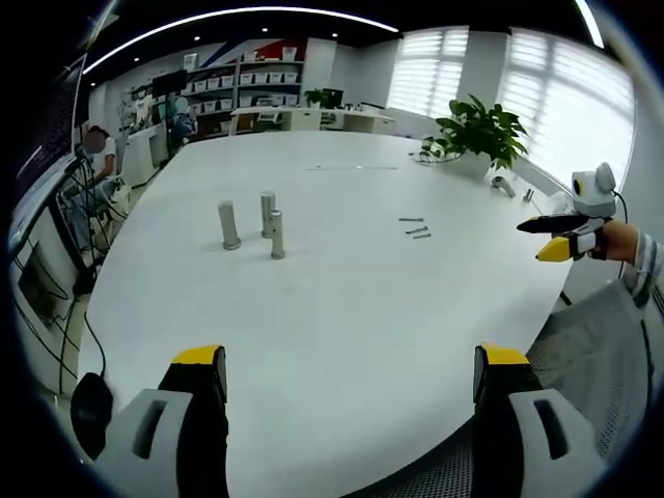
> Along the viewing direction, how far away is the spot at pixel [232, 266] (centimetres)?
24.8
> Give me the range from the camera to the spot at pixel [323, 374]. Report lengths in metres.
0.170
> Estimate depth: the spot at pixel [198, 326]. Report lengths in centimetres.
17.8
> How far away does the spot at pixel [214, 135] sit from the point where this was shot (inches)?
143.6
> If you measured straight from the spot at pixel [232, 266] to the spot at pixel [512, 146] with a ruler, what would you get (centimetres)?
104.2
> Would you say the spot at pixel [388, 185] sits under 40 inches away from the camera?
yes
